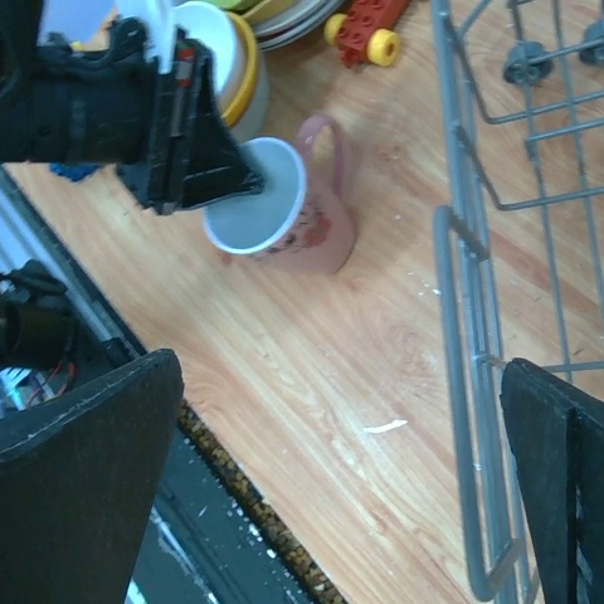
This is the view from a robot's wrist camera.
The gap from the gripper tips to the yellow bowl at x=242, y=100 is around 0.326 meters.
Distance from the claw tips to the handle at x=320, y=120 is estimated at 0.360 meters.
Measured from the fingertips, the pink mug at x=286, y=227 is 0.205 meters away.
